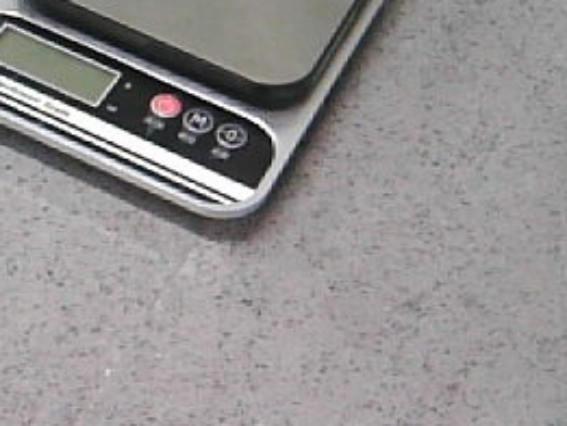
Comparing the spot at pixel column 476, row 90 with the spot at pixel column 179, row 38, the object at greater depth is the spot at pixel column 476, row 90.
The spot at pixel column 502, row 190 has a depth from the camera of 0.471 m.
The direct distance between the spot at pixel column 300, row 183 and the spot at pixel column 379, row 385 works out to 0.096 m.
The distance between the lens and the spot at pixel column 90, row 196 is 0.421 m.
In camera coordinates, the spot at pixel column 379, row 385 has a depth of 0.396 m.
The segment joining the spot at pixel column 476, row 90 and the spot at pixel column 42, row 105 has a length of 0.203 m.
